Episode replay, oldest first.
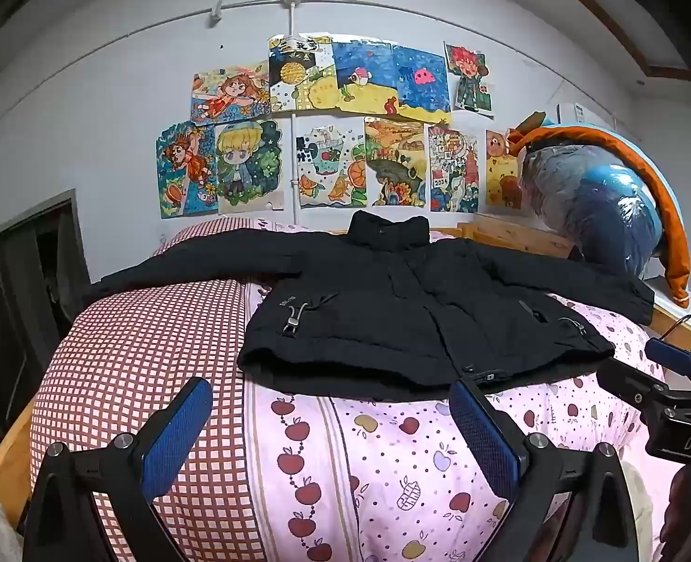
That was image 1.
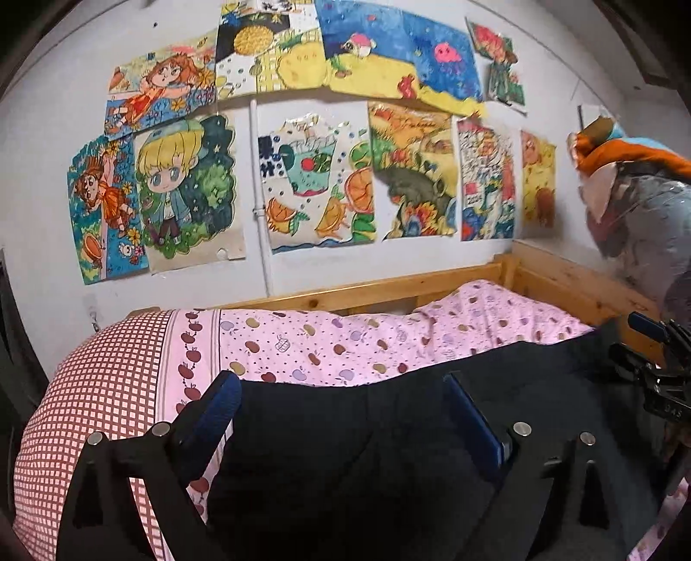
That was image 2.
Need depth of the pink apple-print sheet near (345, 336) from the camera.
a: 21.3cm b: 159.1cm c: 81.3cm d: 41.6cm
d

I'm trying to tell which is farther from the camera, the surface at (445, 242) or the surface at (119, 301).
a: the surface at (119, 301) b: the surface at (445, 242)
b

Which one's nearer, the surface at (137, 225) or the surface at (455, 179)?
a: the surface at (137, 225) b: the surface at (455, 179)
a

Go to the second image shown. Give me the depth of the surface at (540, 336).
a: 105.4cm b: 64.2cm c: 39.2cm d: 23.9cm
c

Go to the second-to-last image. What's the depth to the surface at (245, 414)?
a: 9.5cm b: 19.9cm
b

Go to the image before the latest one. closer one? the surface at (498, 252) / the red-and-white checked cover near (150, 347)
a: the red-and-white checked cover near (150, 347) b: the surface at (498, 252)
a

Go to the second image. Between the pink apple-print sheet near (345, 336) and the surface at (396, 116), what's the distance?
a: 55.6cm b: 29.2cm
a

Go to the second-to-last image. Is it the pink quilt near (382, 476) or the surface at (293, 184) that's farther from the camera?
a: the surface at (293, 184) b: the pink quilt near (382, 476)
a

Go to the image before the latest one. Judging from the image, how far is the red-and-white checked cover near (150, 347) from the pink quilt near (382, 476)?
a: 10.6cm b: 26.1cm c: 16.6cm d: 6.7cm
b

